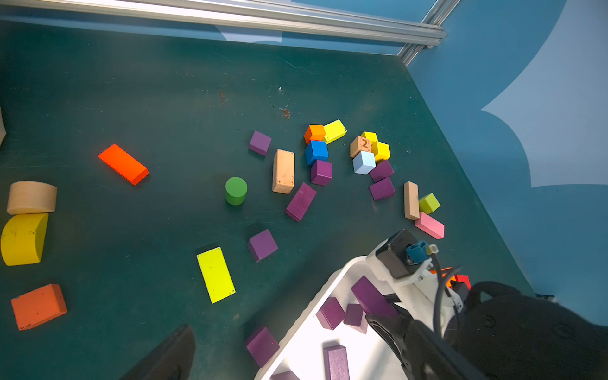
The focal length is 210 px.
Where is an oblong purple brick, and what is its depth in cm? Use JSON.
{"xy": [372, 296], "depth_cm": 28.3}
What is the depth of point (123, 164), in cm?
26.9
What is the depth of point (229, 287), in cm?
26.7
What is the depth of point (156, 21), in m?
0.355
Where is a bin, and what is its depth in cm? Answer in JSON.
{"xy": [365, 345], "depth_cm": 31.8}
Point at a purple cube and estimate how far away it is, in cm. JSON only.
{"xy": [261, 345], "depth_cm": 24.7}
